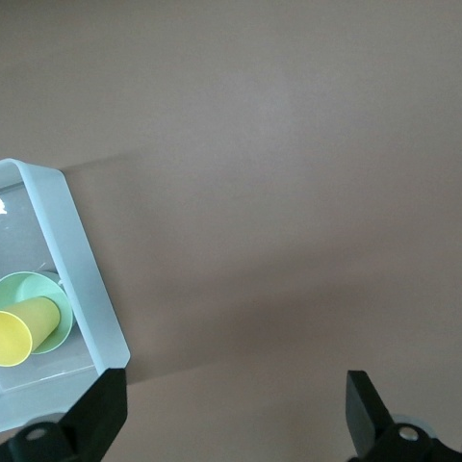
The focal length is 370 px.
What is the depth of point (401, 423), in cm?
10.9
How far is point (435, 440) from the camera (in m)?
0.104
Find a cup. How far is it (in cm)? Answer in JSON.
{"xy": [7, 334], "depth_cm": 47.5}
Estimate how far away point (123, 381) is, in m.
0.150
